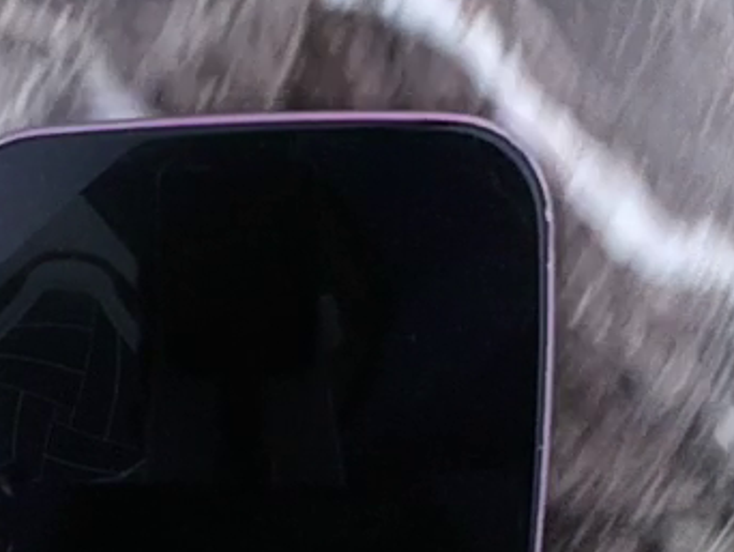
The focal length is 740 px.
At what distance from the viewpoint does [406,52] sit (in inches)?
3.44

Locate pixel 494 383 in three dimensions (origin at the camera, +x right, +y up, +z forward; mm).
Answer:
(15, -13, 87)

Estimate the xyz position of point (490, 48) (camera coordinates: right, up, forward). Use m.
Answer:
(0.016, 0.028, 0.089)

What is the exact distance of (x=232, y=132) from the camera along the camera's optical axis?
0.081 meters

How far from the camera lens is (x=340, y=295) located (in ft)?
0.274

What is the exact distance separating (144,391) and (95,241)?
18mm

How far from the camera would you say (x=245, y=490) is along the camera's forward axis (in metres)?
0.083

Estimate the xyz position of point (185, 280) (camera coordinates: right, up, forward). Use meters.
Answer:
(-0.020, 0.000, 0.081)

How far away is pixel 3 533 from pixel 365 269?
56 millimetres

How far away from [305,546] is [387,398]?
2.1 centimetres

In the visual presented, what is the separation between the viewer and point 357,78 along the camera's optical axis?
87 mm

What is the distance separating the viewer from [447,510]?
0.087 metres

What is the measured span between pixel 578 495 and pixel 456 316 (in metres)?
0.034

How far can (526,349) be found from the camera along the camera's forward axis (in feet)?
0.288

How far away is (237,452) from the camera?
0.083 m

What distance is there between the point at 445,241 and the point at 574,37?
3.3 centimetres

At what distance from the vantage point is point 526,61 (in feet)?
0.295

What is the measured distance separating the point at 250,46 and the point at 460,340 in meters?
0.043
